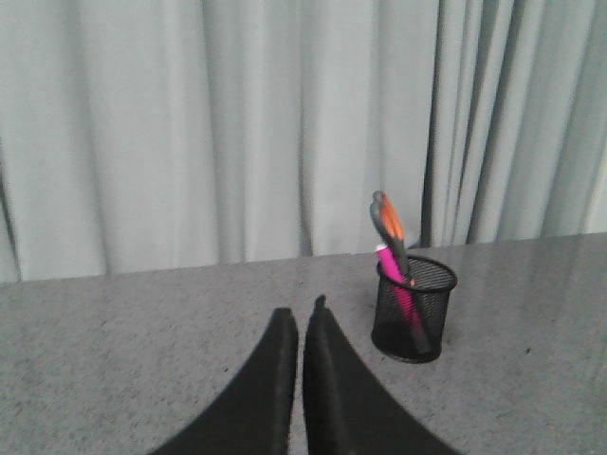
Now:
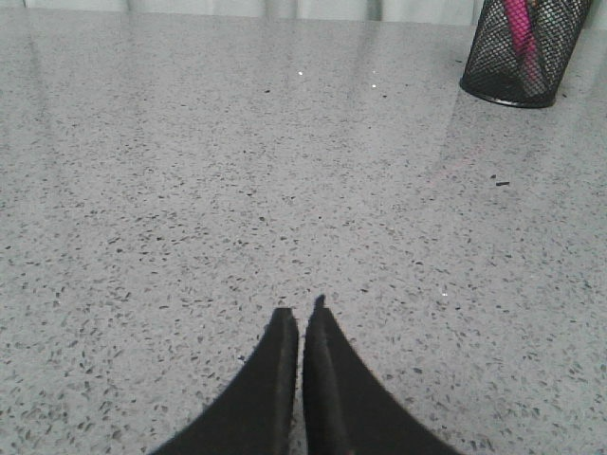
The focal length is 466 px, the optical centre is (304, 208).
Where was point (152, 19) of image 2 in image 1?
[127, 282]
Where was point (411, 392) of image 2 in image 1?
out of view
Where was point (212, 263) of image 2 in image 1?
out of view
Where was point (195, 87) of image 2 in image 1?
[169, 373]
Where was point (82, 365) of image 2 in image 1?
out of view
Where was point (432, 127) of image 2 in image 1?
hidden
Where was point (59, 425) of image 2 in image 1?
out of view
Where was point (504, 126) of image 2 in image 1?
[403, 388]
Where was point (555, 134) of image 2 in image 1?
[439, 392]
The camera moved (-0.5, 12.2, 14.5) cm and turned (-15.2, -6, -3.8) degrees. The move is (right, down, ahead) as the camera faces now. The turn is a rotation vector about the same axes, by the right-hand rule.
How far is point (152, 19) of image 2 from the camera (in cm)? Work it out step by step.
Same point in image 1: (127, 282)
Lens distortion: small
Without the rotation = (127, 282) rotated by (15.2, 6, 3.8) degrees = (181, 147)
Disparity in y = 147 - 19 = 128 px
Pixels from centre = 147 - 208 = -61 px
Depth = (focal length × move down - pixels from centre × move ahead) / disparity = (466 × 12.2 - (-61) × 14.5) / 128 = (5685.2 - (-884.5)) / 128 = 6569.7 / 128 = 51.3 cm
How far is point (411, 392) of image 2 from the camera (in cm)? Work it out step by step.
Same point in image 1: out of view, so can't triangulate
Depth by eye ≈ 15.8 cm
